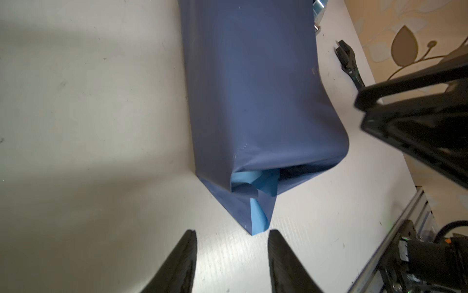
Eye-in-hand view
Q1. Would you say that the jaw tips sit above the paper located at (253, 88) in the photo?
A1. no

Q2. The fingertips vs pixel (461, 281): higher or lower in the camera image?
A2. higher

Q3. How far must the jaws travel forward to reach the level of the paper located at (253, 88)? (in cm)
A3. 7.5cm

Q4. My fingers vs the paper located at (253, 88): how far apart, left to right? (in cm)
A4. right 1.8cm

